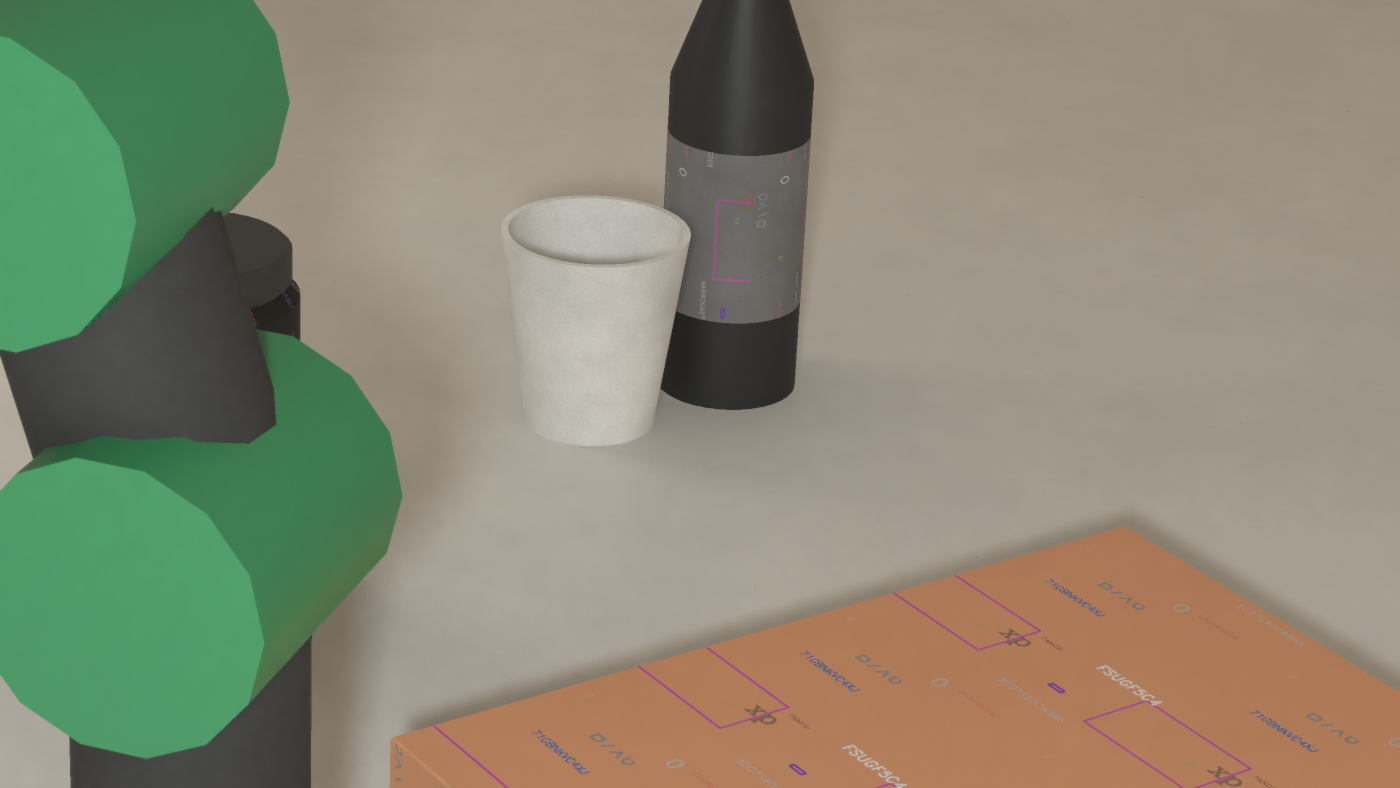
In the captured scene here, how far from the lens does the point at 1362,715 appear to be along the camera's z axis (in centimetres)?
123.7

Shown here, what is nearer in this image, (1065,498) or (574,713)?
(574,713)

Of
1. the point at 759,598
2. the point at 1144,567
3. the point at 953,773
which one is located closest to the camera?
the point at 953,773

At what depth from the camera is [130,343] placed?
37.69 inches

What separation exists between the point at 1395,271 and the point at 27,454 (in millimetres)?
654

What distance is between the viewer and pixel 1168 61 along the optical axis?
2004 mm

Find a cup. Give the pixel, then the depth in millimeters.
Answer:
(592,312), 1496 millimeters

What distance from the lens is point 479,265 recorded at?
1700 mm

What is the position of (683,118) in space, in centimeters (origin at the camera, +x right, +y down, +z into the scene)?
(-0.7, -11.3, 152.8)

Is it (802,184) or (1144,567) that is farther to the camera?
(802,184)

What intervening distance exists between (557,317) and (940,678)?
0.316 metres

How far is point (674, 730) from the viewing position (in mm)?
1206

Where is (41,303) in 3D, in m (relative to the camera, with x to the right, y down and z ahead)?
(-0.166, -0.023, 0.938)

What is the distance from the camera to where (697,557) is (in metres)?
1.445

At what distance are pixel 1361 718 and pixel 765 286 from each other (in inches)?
15.72

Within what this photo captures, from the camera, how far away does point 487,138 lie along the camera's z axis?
1848 millimetres

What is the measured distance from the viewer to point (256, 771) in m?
1.011

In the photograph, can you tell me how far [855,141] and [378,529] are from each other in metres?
0.875
